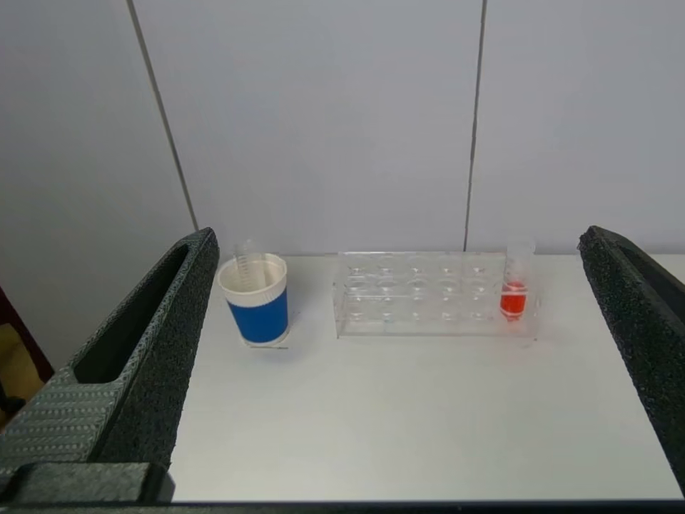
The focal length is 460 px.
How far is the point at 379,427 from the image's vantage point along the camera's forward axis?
0.455 metres

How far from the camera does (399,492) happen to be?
399 millimetres

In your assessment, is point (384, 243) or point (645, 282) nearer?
point (645, 282)

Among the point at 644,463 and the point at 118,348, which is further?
the point at 644,463

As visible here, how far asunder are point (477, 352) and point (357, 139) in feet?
1.025

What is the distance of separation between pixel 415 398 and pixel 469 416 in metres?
0.057

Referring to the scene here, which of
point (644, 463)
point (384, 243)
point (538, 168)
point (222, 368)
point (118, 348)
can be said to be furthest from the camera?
point (384, 243)

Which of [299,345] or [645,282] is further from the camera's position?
[299,345]

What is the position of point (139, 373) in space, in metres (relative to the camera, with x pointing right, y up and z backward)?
(-0.034, -0.019, -0.078)

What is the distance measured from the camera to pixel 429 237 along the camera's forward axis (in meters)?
0.693

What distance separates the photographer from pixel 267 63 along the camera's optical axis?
56.7cm

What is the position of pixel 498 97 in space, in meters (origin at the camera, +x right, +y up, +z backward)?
(0.197, 0.201, -0.567)

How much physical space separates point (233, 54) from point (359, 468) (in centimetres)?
48.6

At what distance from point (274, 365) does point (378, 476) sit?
7.19 inches

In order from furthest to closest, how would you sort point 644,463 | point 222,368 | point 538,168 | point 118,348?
point 538,168
point 222,368
point 644,463
point 118,348

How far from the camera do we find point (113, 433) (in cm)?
7.0

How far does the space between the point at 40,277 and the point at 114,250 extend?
180 millimetres

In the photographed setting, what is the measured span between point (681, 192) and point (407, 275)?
0.399 meters

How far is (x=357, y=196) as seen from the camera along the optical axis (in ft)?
2.184

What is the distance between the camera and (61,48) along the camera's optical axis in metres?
0.587

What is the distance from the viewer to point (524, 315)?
21.42 inches

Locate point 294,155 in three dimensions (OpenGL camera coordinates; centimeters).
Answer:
(-6.5, 13.9, -63.9)

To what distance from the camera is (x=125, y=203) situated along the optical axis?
726mm
